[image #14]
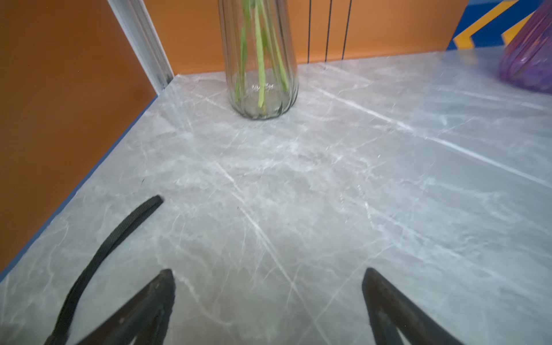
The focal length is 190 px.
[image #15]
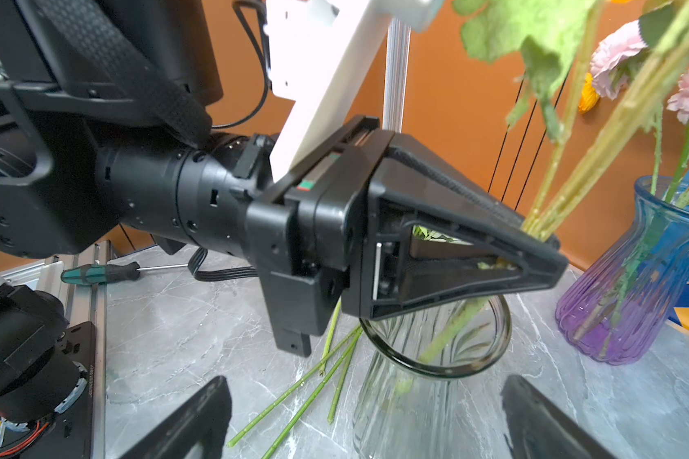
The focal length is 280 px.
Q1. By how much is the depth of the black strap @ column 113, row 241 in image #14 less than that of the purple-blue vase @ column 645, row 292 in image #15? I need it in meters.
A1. 0.154 meters

